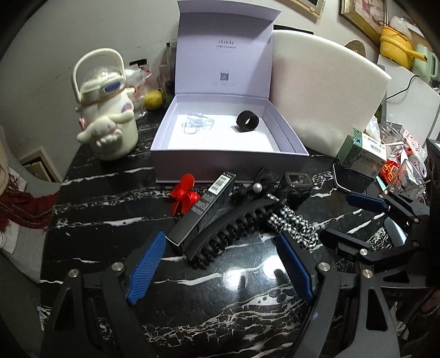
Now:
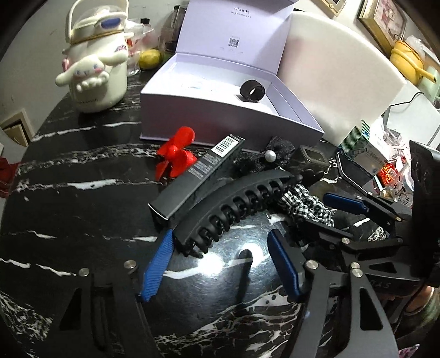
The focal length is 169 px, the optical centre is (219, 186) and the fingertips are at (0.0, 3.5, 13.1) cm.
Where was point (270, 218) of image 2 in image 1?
[262, 237]
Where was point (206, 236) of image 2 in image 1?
[208, 254]
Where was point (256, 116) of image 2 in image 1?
[245, 155]
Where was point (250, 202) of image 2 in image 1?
[240, 228]
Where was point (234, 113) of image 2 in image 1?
[226, 156]
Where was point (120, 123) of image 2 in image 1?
[138, 169]
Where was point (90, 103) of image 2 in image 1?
[109, 154]
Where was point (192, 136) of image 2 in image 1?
[193, 181]
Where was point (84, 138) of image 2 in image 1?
[109, 183]
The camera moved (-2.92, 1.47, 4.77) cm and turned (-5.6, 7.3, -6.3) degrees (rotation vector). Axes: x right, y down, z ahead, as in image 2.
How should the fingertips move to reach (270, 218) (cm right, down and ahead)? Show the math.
Match in image 1: (262, 237)
Lens distortion: small
Corrected for the turn = (262, 237) rotated by (5.6, -7.3, 6.3) degrees = (234, 222)
Parallax in x = 234 - 270 = -36 px
Pixels from centre = 234 - 219 = 15 px
Depth = (focal length * move right - pixels from centre * move ahead) / parallax = (169 * (-2.92) - 15 * 4.77) / (-36) = (-493.48 - 71.55) / (-36) = -565.03 / (-36) = 15.7 cm
Right of the camera ≈ 5.0 cm
Down from the camera ≈ 3.1 cm
From the fingertips = (right, down, depth) - fingertips = (5.0, 3.1, 15.7) - (0.0, 3.5, 13.1) = (5.0, -0.4, 2.6) cm
Between the fingers? no
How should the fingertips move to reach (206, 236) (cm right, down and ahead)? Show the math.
Match in image 1: (208, 254)
Lens distortion: small
Corrected for the turn = (208, 254) rotated by (5.6, -7.3, 6.3) degrees = (180, 234)
Parallax in x = 180 - 206 = -26 px
Pixels from centre = 180 - 219 = -39 px
Depth = (focal length * move right - pixels from centre * move ahead) / parallax = (169 * (-2.92) - (-39) * 4.77) / (-26) = (-493.48 - (-186.03)) / (-26) = -307.45 / (-26) = 11.8 cm
Right of the camera = (x - centre x) * depth / focal length = (206 - 219) * 11.8 / 169 = -0.9 cm
Down from the camera = (y - centre y) * depth / focal length = (236 - 186) * 11.8 / 169 = 3.5 cm
From the fingertips = (right, down, depth) - fingertips = (-0.9, 3.5, 11.8) - (0.0, 3.5, 13.1) = (-0.9, 0.0, -1.3) cm
Between the fingers? yes
